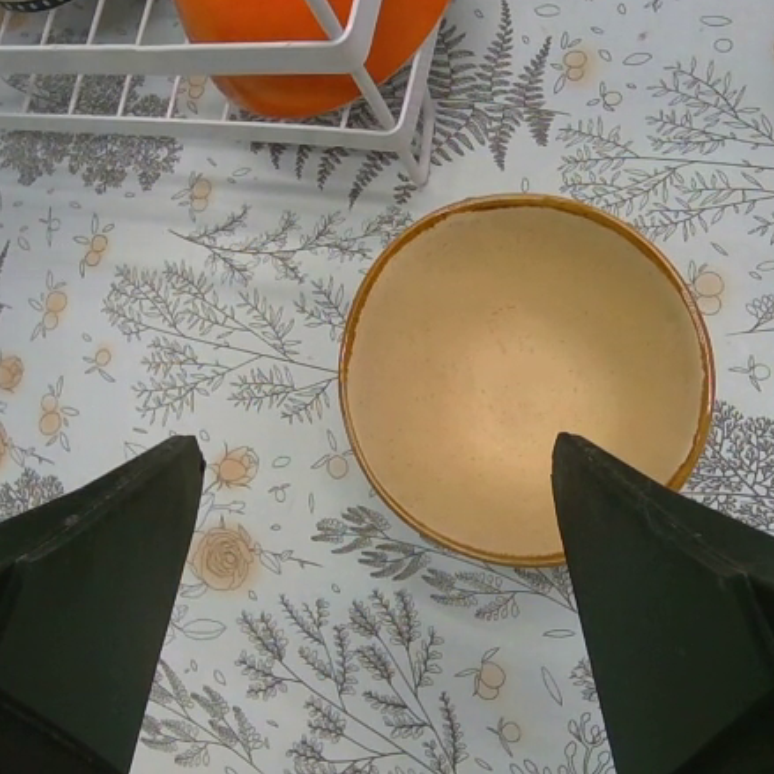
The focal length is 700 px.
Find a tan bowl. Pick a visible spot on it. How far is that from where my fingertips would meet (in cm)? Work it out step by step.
Where the fingertips would meet: at (374, 451), depth ≈ 14.9 cm
Tan bowl: at (519, 320), depth ≈ 23.9 cm
Ahead = object depth - fingertip depth = 23.9 - 14.9 = 9.0 cm
Right of the fingertips ≈ 4.9 cm
Down from the fingertips ≈ -3.4 cm
Total distance = √(ahead² + right² + down²) = √(9.0² + 4.9² + (-3.4)²) = 10.8 cm
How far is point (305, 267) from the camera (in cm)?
30.7
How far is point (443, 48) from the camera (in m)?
0.304
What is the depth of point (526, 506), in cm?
21.9
